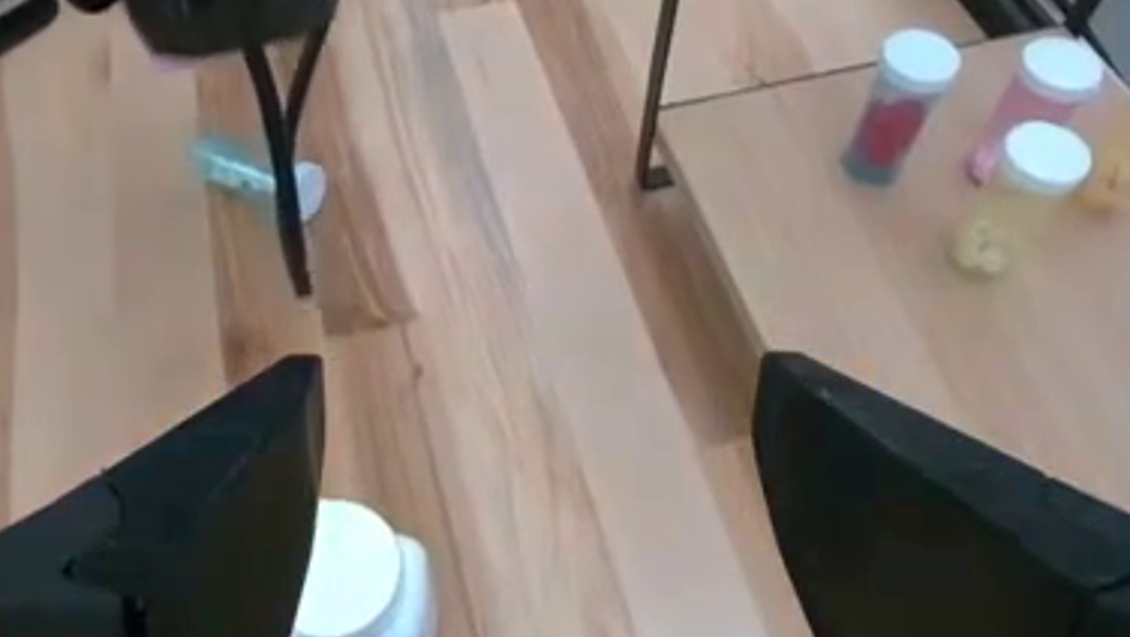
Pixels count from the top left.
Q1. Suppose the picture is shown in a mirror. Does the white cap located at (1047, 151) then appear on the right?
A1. no

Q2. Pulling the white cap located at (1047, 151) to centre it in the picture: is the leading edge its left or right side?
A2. left

